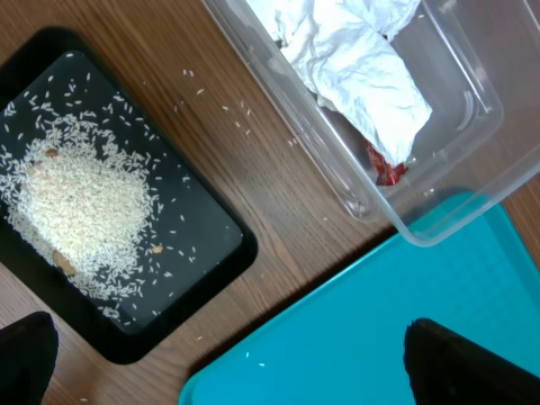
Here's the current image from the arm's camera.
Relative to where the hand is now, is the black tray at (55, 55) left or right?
The black tray at (55, 55)? left.
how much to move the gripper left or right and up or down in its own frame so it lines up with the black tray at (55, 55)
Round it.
It's 16 cm left and 5 cm up in the gripper's frame.
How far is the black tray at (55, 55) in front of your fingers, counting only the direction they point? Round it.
About 28 cm along the axis.
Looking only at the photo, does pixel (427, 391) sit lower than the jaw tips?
Yes.
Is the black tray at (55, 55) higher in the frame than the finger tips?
Yes.
